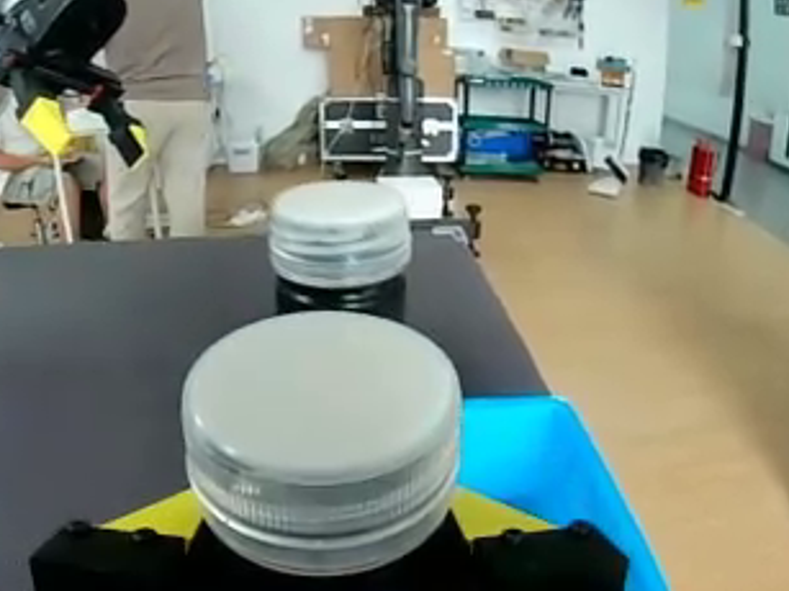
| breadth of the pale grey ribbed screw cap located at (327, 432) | 4.0 cm |
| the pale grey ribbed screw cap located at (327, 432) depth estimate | 7.3 cm |
